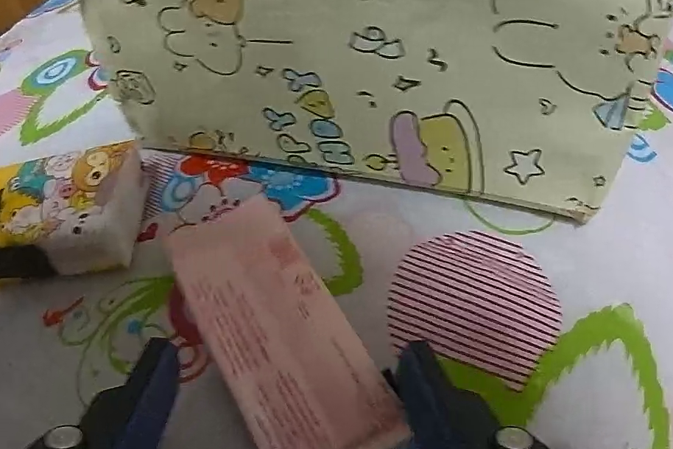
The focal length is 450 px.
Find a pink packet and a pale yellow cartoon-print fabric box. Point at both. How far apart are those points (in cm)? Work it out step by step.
Pink packet: pixel (318, 405), depth ≈ 11.2 cm
Pale yellow cartoon-print fabric box: pixel (457, 49), depth ≈ 11.4 cm
Gap across the image ≈ 10.4 cm
Depth gap = 11.4 − 11.2 = 0.2 cm
Straight-line distance = √(gap across the image² + depth gap²) = √(10.4² + 0.2²) = 10.4 cm
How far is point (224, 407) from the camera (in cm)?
12.2
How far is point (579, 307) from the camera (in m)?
0.13
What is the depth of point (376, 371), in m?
0.12
